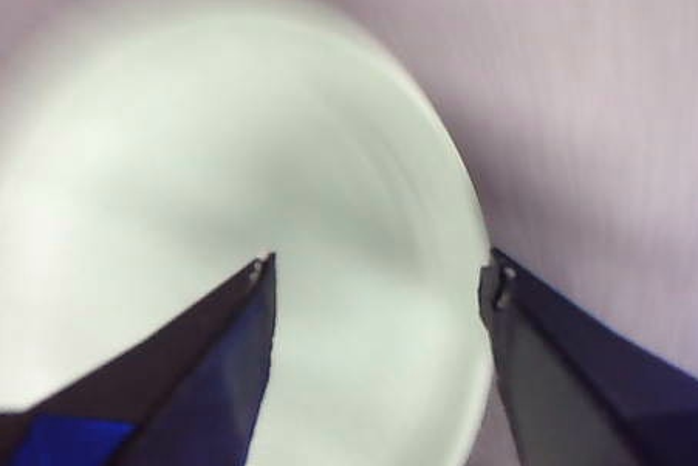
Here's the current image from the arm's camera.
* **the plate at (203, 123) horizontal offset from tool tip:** 6.8 cm to the left.
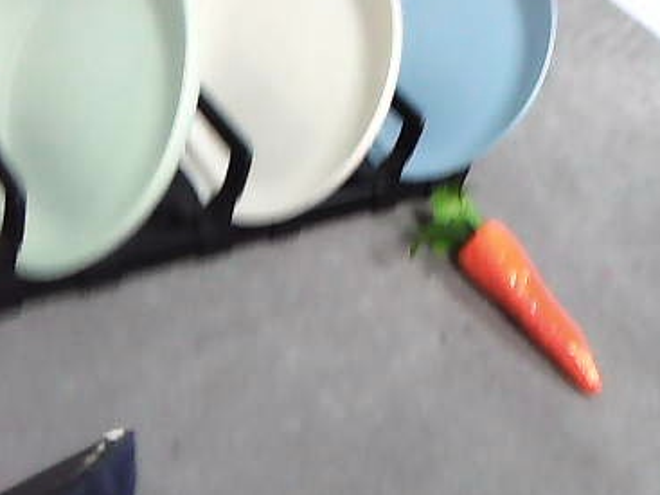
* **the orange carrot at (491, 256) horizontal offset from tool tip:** 5.3 cm to the right.
